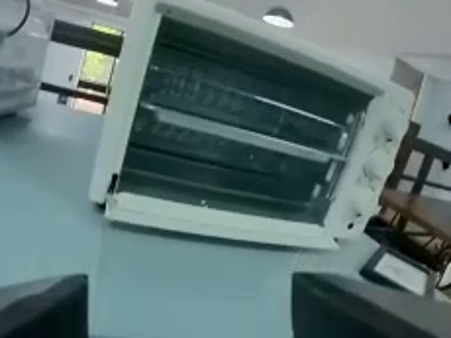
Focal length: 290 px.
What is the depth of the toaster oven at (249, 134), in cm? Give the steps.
Physical size ≈ 24.3 cm
Opposite edges: (221, 235), (279, 33)
Size in the image = √((279 - 221)² + (235 - 33)²) = 210 px
Depth = focal length × physical size / size in the image = 290 × 24.3 / 210 = 33.6 cm
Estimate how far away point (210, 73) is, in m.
0.349
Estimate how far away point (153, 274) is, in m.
0.259
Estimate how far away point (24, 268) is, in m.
0.210
